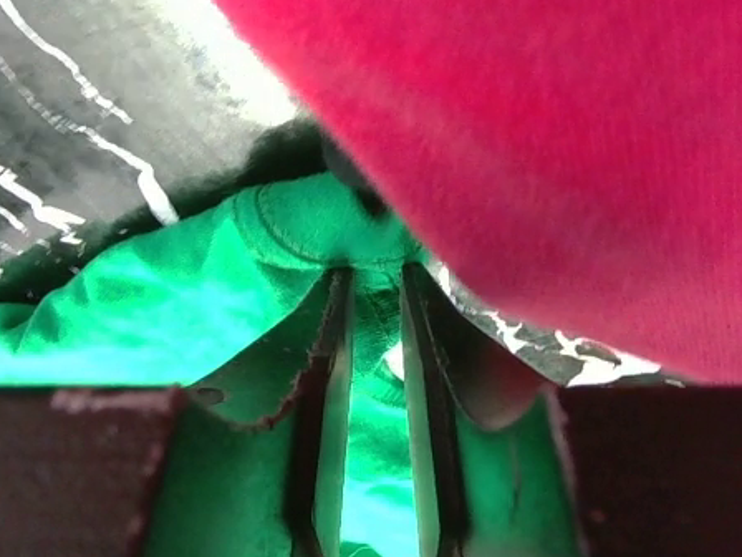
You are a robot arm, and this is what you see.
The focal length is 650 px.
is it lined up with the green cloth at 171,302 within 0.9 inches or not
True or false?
false
